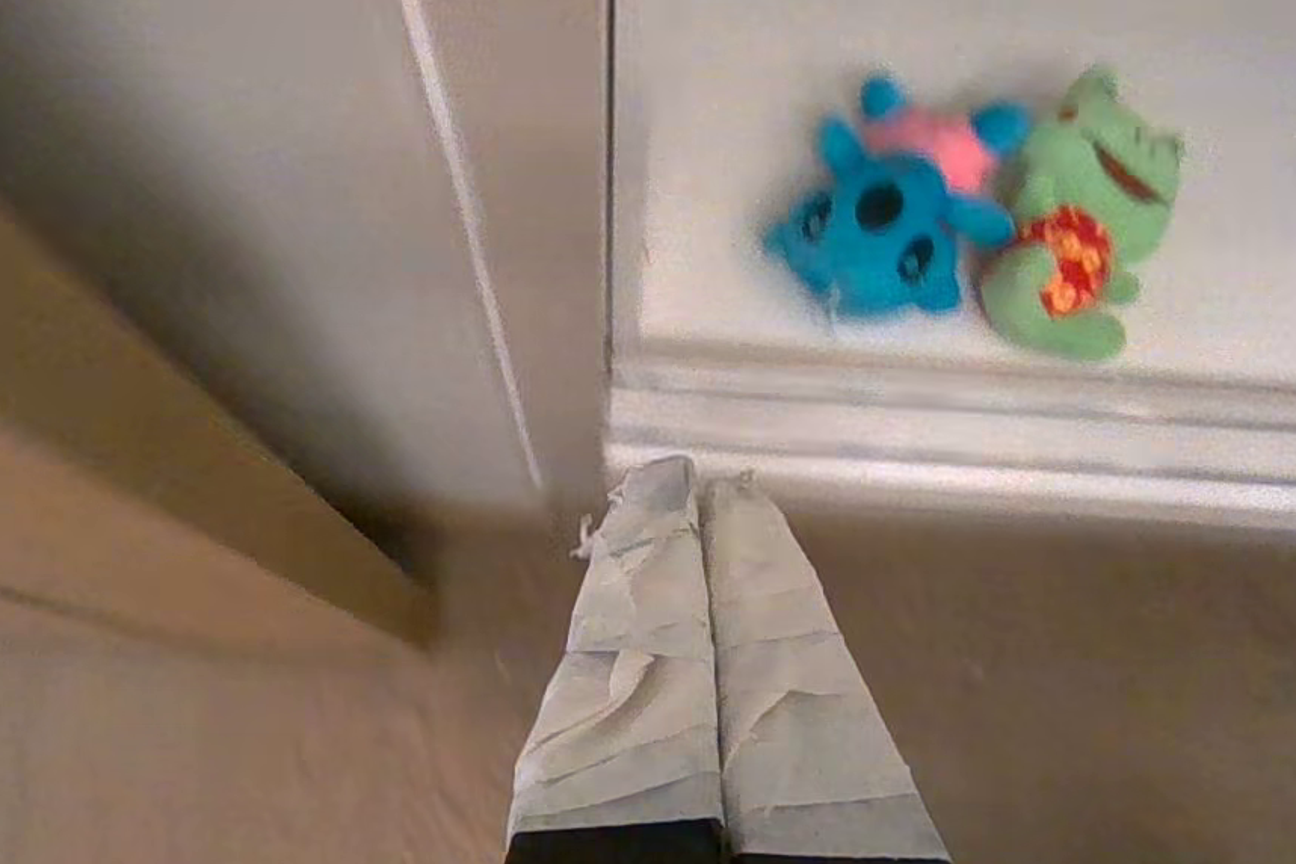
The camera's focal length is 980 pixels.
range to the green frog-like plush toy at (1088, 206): 68.6 centimeters
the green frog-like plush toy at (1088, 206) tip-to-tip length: 17.6 centimeters
